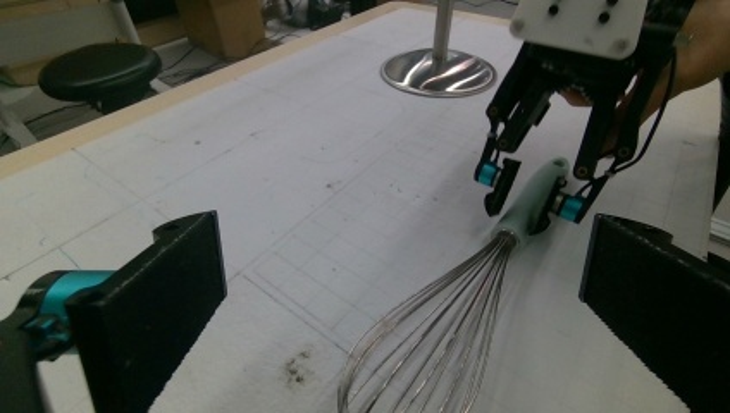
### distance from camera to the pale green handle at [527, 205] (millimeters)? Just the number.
260

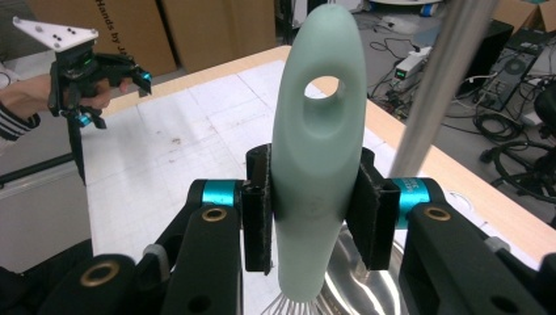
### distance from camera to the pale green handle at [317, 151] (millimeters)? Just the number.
76

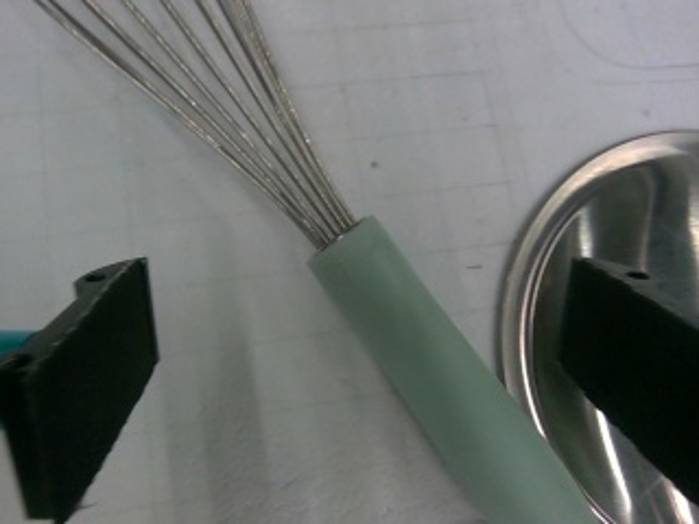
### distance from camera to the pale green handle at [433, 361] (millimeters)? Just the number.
123

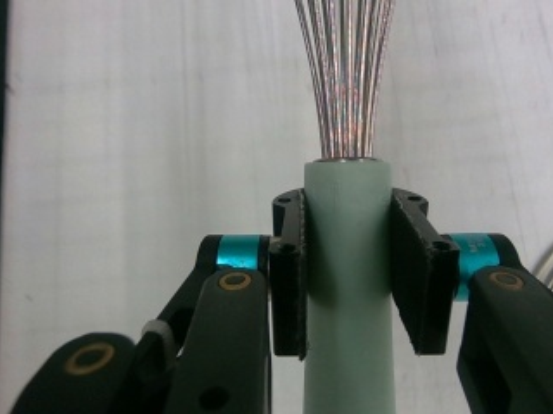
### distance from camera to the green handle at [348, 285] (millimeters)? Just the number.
85

